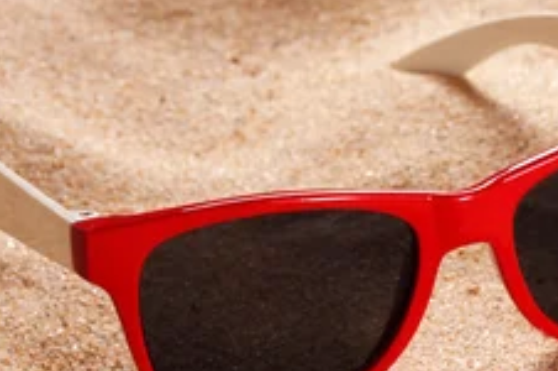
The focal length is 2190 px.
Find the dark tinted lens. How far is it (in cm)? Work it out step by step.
Position in the image: (275, 305)
Opposite edges: (146, 342), (416, 263)
Size in pixels = sqrt((416 - 146)**2 + (342 - 263)**2) = 281 px
Real size ~ 5.1 cm
Depth = focal length * real size / size in pixels = 2190 * 5.1 / 281 = 39.7 cm
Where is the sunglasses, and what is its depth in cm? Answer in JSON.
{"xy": [388, 246], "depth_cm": 39.6}
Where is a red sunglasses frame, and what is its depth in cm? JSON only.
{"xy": [420, 211], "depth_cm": 39.5}
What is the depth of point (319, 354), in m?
0.40
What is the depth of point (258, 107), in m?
0.50
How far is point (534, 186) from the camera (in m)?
0.40
